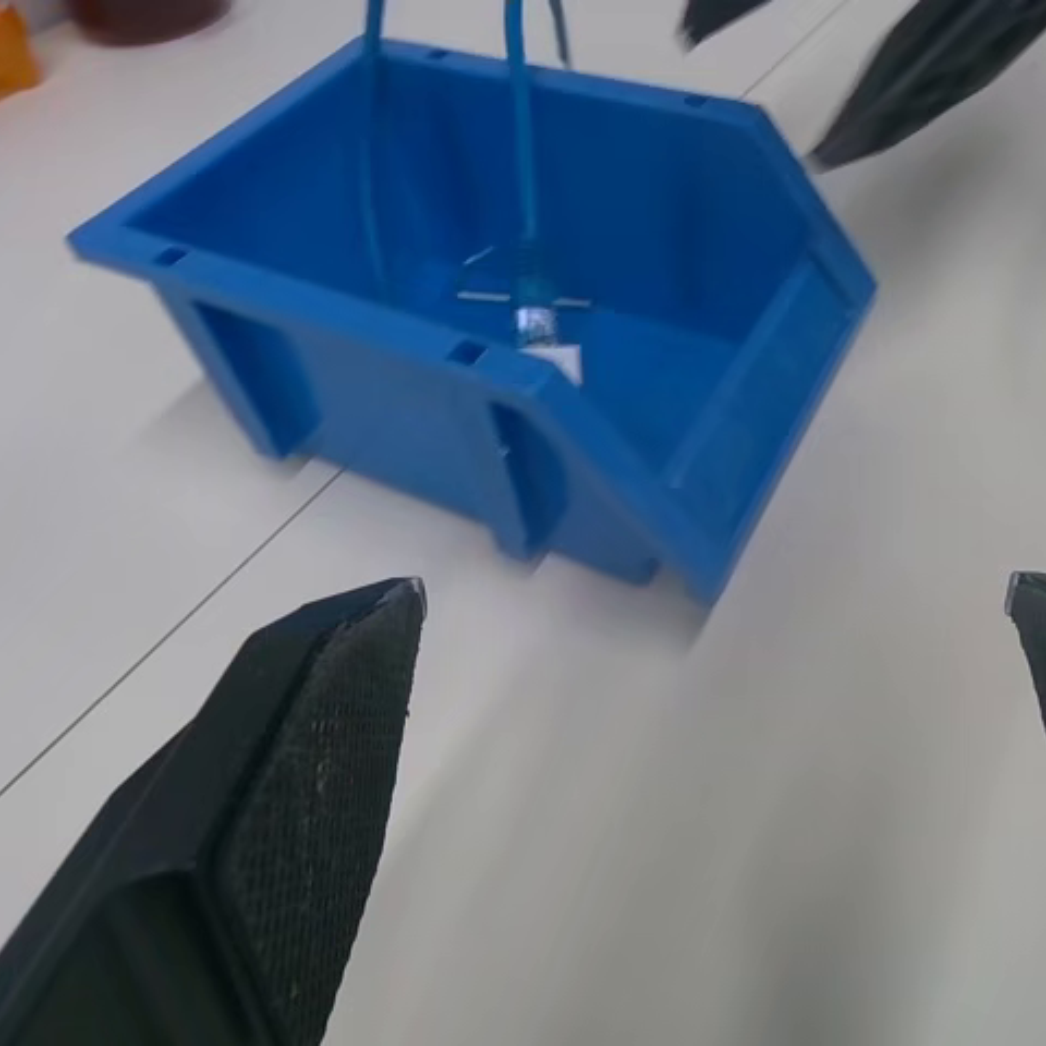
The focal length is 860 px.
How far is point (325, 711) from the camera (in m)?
0.072
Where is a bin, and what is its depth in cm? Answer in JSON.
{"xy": [704, 478], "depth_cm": 19.9}
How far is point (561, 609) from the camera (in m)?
0.235
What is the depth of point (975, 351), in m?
0.282
